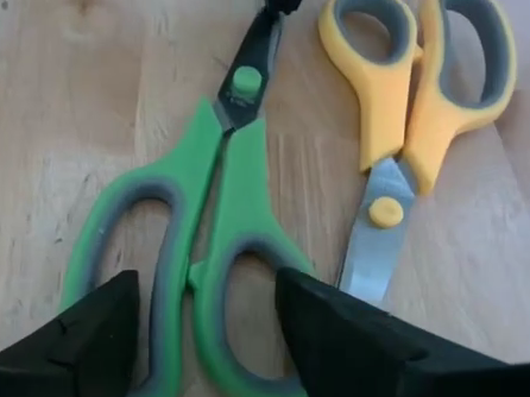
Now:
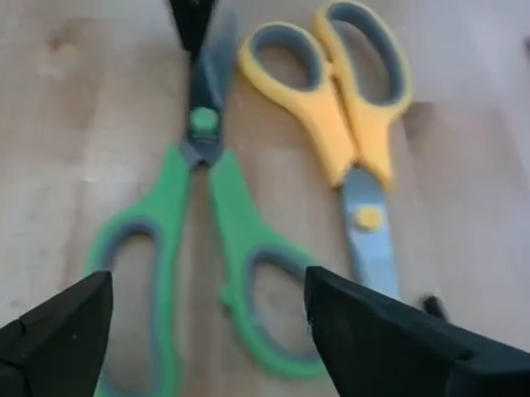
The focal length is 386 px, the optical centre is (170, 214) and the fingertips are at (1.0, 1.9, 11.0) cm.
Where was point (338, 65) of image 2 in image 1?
[427, 51]
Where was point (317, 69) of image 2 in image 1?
[402, 47]
